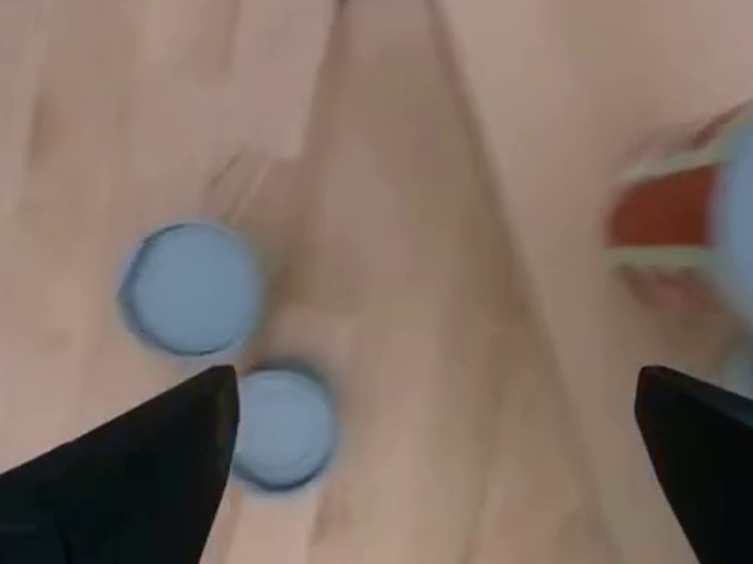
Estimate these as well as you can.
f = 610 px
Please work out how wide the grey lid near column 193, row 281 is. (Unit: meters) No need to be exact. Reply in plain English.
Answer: The span of the grey lid near column 193, row 281 from edge to edge is 0.06m.
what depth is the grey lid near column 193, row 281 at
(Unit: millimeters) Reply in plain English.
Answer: The grey lid near column 193, row 281 has a depth from the camera of 273mm.
